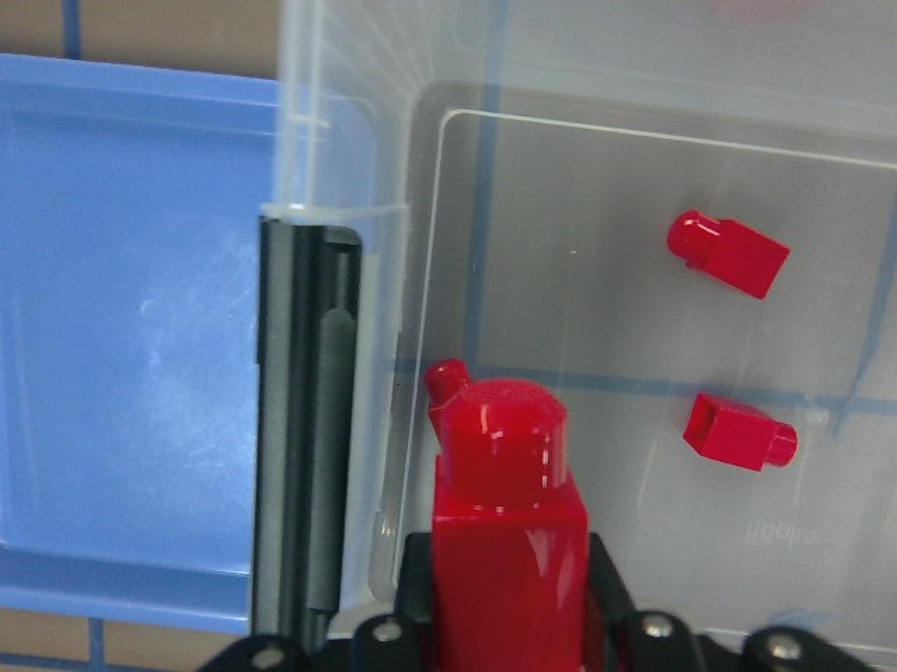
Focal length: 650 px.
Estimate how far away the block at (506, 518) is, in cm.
12.5
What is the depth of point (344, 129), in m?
0.241
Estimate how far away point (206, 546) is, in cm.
42.6
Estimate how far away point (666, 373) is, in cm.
39.6
